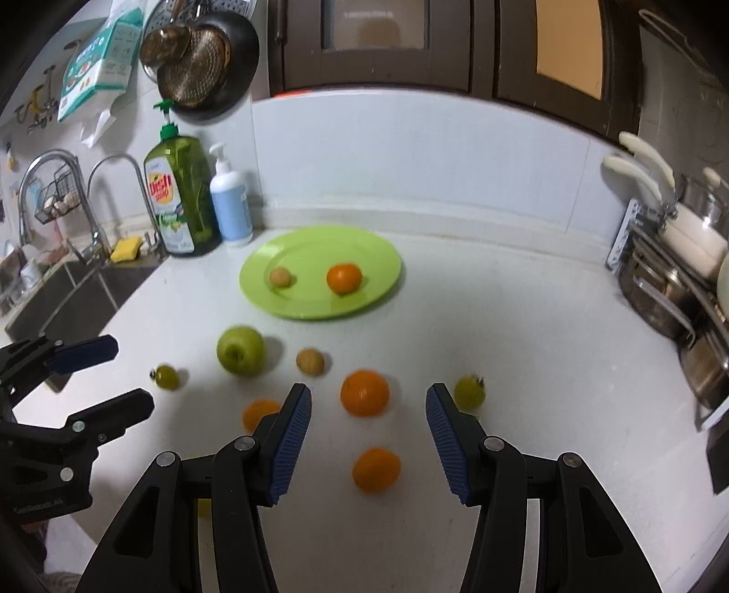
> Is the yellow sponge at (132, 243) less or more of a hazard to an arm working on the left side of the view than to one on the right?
more
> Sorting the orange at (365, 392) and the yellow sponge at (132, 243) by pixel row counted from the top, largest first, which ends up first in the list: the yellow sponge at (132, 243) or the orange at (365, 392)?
the orange
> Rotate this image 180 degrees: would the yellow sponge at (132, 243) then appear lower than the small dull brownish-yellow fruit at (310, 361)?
yes
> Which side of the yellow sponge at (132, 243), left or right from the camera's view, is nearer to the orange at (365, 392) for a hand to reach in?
right
